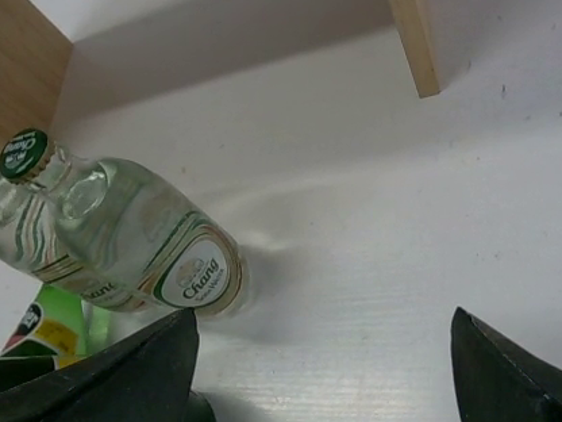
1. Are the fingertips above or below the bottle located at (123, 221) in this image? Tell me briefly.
The fingertips appear below the bottle located at (123, 221) in the image.
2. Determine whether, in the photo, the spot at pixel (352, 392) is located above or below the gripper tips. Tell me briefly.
The spot at pixel (352, 392) appears below the gripper tips in the photo.
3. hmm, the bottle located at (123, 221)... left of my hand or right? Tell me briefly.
That's left.
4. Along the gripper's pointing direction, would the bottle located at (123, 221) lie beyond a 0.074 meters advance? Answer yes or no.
yes
